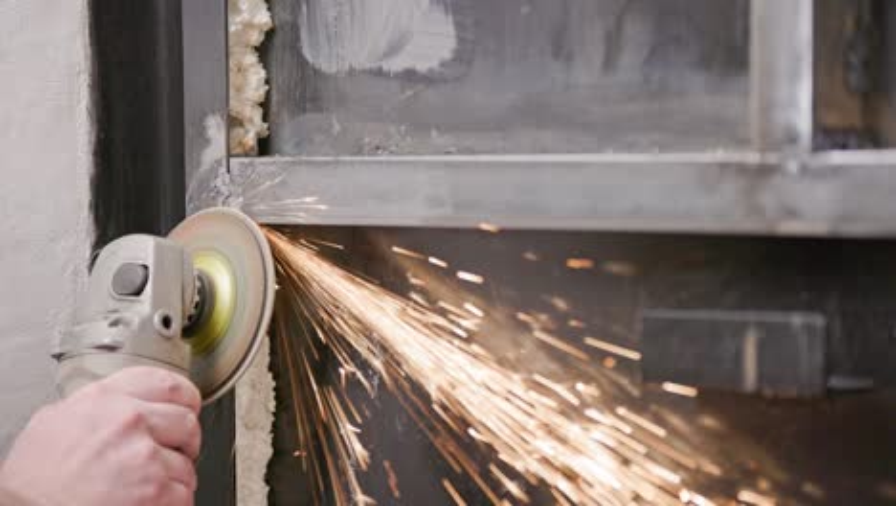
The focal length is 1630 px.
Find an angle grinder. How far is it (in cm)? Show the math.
Pixel: (175, 305)
Edge pixels: (56, 359), (272, 259)
Size in pixels = sqrt((272 - 56)**2 + (359 - 259)**2) = 238 px
Actual size ~ 15.3 cm
Distance = focal length * actual size / size in pixels = 1630 * 15.3 / 238 = 104.8 cm
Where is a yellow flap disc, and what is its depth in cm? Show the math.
Pixel: (226, 296)
Edge pixels: (223, 393), (228, 209)
Size in pixels = sqrt((228 - 223)**2 + (393 - 209)**2) = 184 px
Actual size ~ 12.3 cm
Distance = focal length * actual size / size in pixels = 1630 * 12.3 / 184 = 109.0 cm
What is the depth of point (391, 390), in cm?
110.2
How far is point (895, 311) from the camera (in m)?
0.930
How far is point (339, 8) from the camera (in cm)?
107.7
